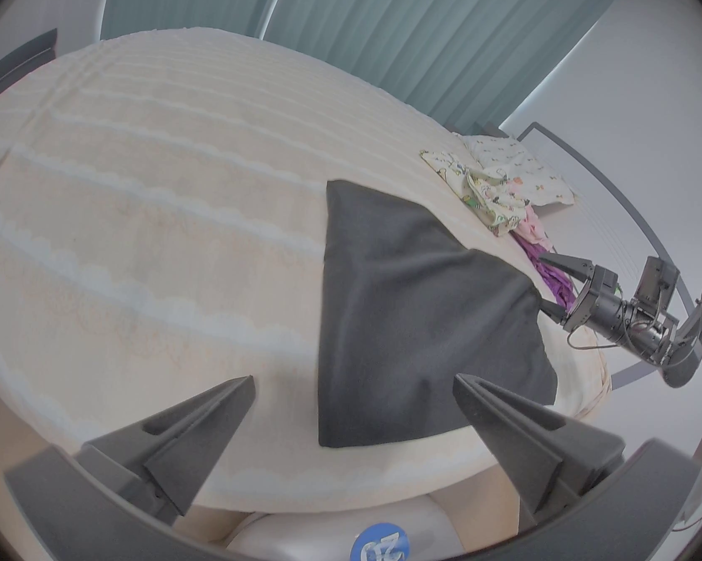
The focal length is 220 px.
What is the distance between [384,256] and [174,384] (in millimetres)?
156

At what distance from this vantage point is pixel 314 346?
0.123m

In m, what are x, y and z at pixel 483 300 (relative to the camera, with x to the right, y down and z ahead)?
(0.138, 0.022, 0.205)

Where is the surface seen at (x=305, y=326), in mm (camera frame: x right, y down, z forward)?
(-27, 28, 127)

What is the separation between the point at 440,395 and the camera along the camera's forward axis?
13.7 centimetres

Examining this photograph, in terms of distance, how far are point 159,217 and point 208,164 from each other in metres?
0.072

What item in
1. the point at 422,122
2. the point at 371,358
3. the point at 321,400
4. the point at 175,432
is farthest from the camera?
the point at 422,122

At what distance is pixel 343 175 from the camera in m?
0.236

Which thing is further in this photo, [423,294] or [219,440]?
[423,294]

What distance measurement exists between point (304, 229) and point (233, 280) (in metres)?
0.070

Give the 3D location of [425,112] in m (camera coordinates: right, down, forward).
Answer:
(0.546, -1.223, 1.273)

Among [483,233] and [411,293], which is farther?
[483,233]

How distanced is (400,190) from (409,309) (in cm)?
19.7

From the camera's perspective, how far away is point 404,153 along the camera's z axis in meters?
0.393

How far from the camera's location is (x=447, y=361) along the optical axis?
0.150m

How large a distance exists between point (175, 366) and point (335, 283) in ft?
0.338

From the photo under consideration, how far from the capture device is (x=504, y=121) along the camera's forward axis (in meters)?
1.189

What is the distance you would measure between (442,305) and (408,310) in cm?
4.1

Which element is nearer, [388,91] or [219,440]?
[219,440]

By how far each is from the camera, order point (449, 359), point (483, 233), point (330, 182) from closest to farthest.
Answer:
point (449, 359)
point (330, 182)
point (483, 233)

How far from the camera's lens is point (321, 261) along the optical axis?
159 millimetres

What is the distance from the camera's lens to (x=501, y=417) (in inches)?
2.20

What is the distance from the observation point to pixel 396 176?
0.304 m
